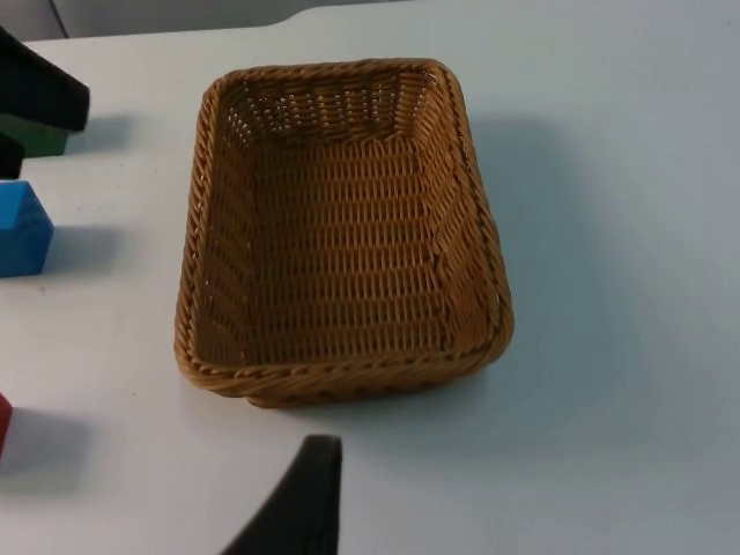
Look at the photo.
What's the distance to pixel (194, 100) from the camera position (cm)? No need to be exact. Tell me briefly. The estimated depth of pixel (194, 100) from the camera is 67cm.
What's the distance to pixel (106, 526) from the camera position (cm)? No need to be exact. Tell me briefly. The estimated depth of pixel (106, 526) from the camera is 42cm.
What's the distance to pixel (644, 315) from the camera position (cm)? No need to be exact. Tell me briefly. The estimated depth of pixel (644, 315) from the camera is 50cm.
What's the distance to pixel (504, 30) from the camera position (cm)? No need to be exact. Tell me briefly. The estimated depth of pixel (504, 30) from the camera is 71cm.
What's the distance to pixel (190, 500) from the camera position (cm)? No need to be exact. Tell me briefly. The estimated depth of pixel (190, 500) from the camera is 43cm.
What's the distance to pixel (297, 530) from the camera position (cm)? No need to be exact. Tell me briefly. The estimated depth of pixel (297, 530) from the camera is 9cm.
